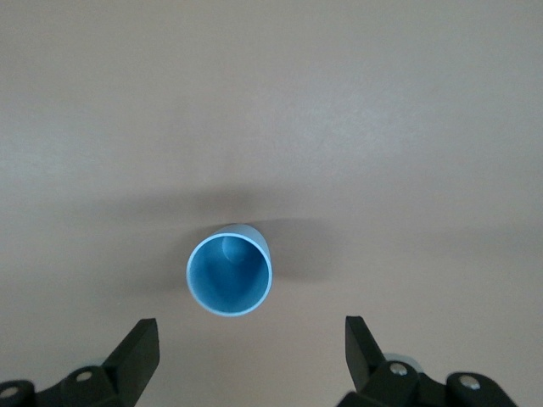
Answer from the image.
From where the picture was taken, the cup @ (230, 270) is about 38.8 centimeters away.
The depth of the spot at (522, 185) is 37.6 centimeters.
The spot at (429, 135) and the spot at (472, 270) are 17.2 centimeters apart.
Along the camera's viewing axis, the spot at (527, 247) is 38.6 centimeters out.
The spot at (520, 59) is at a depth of 35.7 centimeters.
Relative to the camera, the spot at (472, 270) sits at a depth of 39.3 centimeters.
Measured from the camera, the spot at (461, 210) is 38.3 centimeters away.
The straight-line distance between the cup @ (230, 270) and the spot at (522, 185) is 35.3 centimeters.
